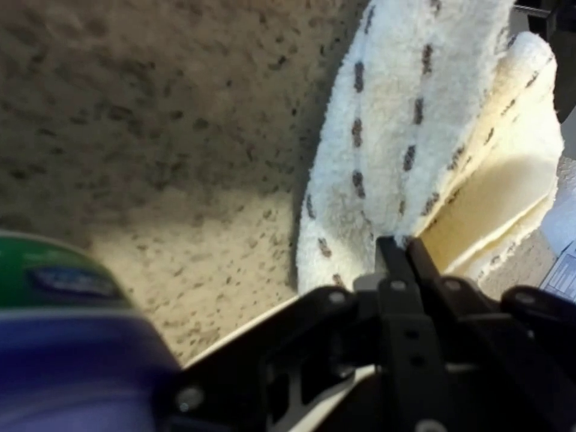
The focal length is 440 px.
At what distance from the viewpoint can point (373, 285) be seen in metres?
0.140

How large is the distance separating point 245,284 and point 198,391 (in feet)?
0.359

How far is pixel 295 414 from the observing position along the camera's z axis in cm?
10.6

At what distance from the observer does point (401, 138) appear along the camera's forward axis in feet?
0.521

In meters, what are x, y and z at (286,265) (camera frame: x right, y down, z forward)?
(-0.001, 0.024, 0.209)

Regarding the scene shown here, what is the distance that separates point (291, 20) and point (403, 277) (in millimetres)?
91

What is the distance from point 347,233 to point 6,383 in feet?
0.405

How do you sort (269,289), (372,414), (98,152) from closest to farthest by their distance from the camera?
(372,414), (98,152), (269,289)

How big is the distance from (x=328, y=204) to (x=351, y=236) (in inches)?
0.63

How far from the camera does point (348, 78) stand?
157 mm

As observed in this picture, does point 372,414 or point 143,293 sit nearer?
point 372,414

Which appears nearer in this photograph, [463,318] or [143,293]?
[463,318]

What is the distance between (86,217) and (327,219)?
0.086 meters

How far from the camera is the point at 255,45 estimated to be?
14.2cm

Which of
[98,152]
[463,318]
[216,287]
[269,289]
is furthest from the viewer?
[269,289]

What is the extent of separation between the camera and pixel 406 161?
160mm

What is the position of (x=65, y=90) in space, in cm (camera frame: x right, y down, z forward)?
(-5.6, -3.2, 11.6)

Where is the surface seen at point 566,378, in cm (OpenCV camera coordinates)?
(5.1, 3.0, 7.8)

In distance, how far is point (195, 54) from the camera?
131mm

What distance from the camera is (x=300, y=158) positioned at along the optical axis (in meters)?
0.179

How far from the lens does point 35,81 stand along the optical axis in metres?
0.111

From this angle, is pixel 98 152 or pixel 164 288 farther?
pixel 164 288
